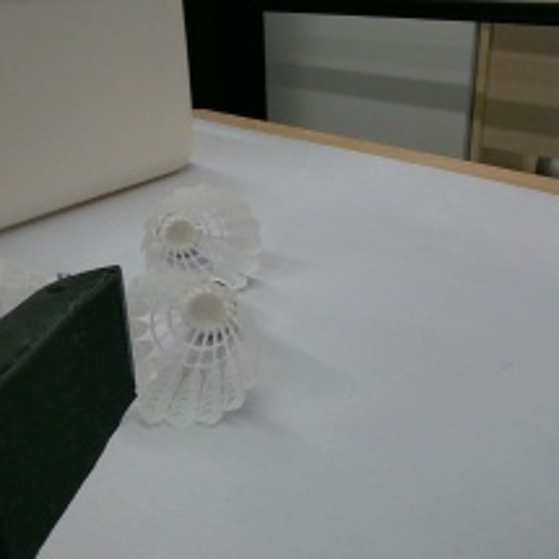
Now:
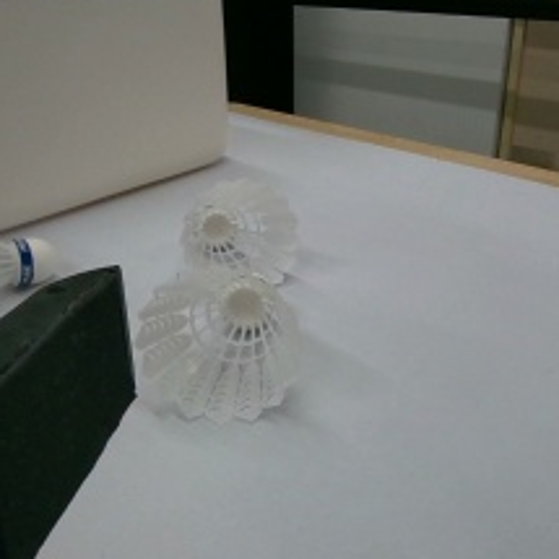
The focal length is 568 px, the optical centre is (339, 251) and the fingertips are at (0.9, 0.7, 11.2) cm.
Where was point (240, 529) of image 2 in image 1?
[200, 532]
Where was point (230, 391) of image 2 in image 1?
[191, 396]
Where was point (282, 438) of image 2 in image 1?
[243, 440]
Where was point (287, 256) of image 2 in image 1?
[250, 260]
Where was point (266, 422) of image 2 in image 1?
[227, 425]
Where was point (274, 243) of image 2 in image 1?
[237, 247]
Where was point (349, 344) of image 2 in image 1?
[313, 346]
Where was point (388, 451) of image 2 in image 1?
[351, 450]
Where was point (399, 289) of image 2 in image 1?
[364, 291]
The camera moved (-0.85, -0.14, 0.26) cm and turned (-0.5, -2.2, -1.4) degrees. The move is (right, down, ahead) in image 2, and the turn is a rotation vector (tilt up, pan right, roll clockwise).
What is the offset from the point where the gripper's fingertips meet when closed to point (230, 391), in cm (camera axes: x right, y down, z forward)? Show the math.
In image 1: (191, 396)
Lens distortion: small
Corrected for the turn = (191, 396) rotated by (0.5, 2.2, 1.4) degrees = (211, 386)
Disparity in x = 211 - 230 = -19 px
Pixels from centre = 211 - 339 = -128 px
Depth = (focal length · move right - pixels from centre · move ahead) / disparity = (568 · (-0.85) - (-128) · 0.26) / (-19) = (-482.8 - (-33.28)) / (-19) = -449.52 / (-19) = 23.7 cm
Right of the camera = (x - centre x) · depth / focal length = (230 - 339) · 23.7 / 568 = -4.5 cm
Down from the camera = (y - centre y) · depth / focal length = (391 - 251) · 23.7 / 568 = 5.8 cm
Offset = (right, down, depth) - fingertips = (-4.5, 5.8, 23.7) - (0.9, 0.7, 11.2) = (-5.4, 5.1, 12.5) cm
Between the fingers? no
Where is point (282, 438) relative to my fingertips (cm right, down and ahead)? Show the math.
In image 1: (243, 440)
Lens distortion: small
Corrected for the turn = (243, 440) rotated by (0.5, 2.2, 1.4) degrees = (261, 431)
Disparity in x = 261 - 282 = -21 px
Pixels from centre = 261 - 339 = -78 px
Depth = (focal length · move right - pixels from centre · move ahead) / disparity = (568 · (-0.85) - (-78) · 0.26) / (-21) = (-482.8 - (-20.28)) / (-21) = -462.52 / (-21) = 22.0 cm
Right of the camera = (x - centre x) · depth / focal length = (282 - 339) · 22.0 / 568 = -2.2 cm
Down from the camera = (y - centre y) · depth / focal length = (438 - 251) · 22.0 / 568 = 7.2 cm
Offset = (right, down, depth) - fingertips = (-2.2, 7.2, 22.0) - (0.9, 0.7, 11.2) = (-3.1, 6.5, 10.8) cm
Between the fingers? no
